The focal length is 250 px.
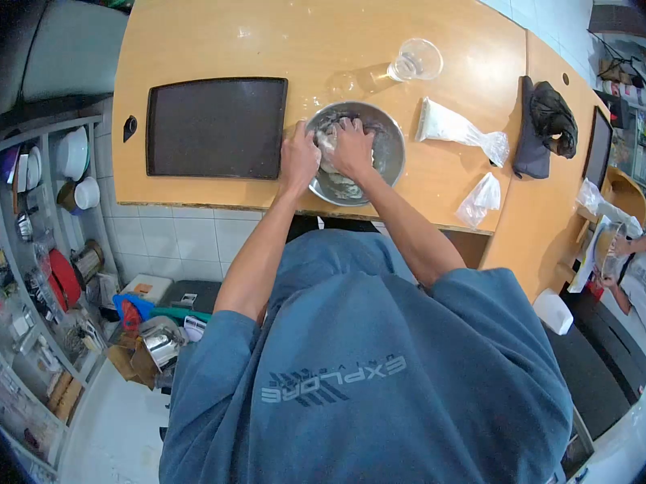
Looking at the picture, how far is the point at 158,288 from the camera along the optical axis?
1340 millimetres

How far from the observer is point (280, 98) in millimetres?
488

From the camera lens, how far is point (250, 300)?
330mm

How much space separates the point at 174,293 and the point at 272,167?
1247mm

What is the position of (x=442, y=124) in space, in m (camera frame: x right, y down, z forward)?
(0.275, -0.276, 0.484)

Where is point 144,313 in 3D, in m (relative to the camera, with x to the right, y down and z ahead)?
(-1.047, 0.410, 1.128)

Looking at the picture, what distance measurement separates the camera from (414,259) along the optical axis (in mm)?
373

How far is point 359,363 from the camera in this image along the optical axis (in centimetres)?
23.0

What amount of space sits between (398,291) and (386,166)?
1.007 feet

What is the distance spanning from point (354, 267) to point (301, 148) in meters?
0.244

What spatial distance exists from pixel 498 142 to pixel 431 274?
16.96 inches

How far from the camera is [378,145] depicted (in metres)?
0.529

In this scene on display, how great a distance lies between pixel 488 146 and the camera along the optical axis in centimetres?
47.9

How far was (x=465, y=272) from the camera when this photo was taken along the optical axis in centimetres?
29.7

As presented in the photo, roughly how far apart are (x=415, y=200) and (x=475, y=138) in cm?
23.0

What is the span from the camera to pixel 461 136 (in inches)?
19.13

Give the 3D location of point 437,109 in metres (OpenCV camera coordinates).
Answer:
(0.262, -0.312, 0.473)
